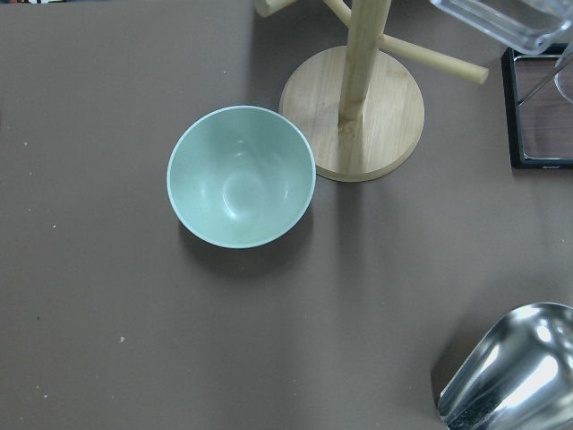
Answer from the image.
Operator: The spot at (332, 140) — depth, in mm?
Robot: It's about 426mm away.
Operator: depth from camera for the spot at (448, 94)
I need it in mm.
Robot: 444mm from the camera.
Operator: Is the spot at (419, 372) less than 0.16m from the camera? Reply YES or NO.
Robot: NO
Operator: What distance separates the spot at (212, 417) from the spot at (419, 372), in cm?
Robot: Just about 19.5cm.
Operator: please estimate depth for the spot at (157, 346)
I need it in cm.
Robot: About 39.9cm.
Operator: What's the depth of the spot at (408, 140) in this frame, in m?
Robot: I'd say 0.422m.
